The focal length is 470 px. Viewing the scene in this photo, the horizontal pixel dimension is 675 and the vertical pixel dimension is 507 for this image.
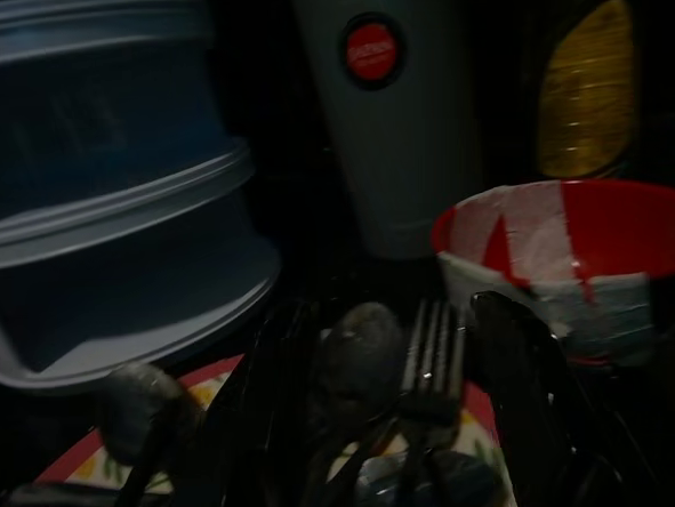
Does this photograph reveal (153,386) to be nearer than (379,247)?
Yes

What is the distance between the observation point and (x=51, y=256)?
0.264 m

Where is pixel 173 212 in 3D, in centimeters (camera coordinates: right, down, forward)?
(-10.1, -2.5, 28.8)

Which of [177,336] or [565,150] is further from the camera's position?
[565,150]

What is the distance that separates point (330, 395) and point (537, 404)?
140 mm

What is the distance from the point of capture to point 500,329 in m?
0.093

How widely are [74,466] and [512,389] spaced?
0.216m

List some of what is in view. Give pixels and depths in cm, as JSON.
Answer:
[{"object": "fork", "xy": [433, 354], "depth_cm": 20.8}]

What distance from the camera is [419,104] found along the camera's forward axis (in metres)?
0.323

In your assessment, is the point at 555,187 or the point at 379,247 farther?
the point at 379,247

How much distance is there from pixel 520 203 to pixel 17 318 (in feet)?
1.081

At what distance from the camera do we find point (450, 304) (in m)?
0.224

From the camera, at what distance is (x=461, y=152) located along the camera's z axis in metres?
0.350

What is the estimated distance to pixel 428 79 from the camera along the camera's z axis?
317 mm

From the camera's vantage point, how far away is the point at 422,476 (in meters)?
0.162

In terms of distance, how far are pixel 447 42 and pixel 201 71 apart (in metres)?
0.210

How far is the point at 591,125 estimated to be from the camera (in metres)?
0.385

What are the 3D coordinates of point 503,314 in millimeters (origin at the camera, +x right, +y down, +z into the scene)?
(34, 12, 94)
